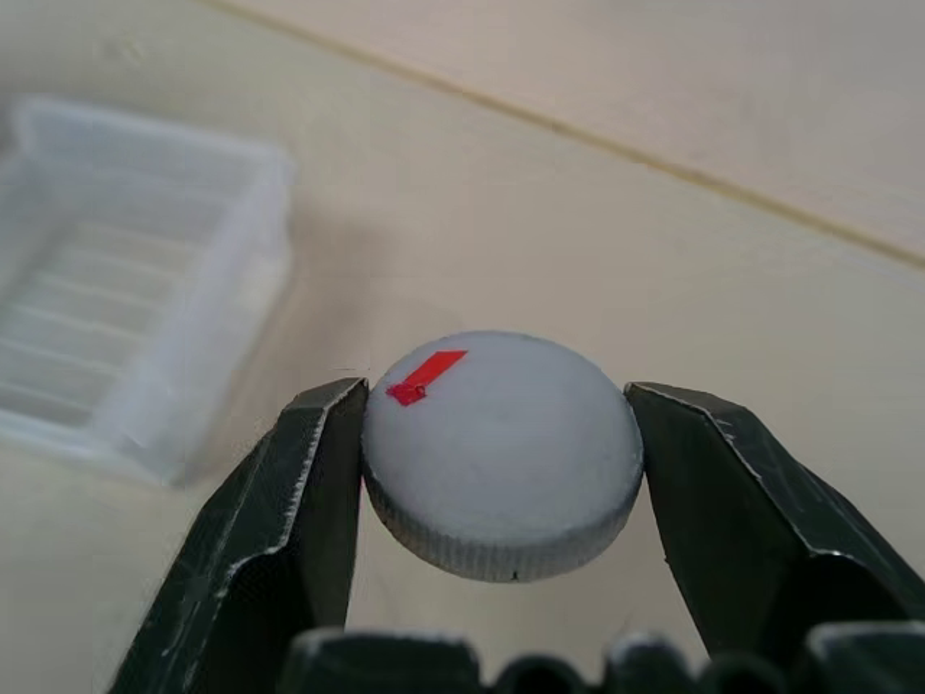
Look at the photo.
Query: With the gripper opened to 8cm, will the round grey lid fit between the fingers? Yes or no?
Result: Yes.
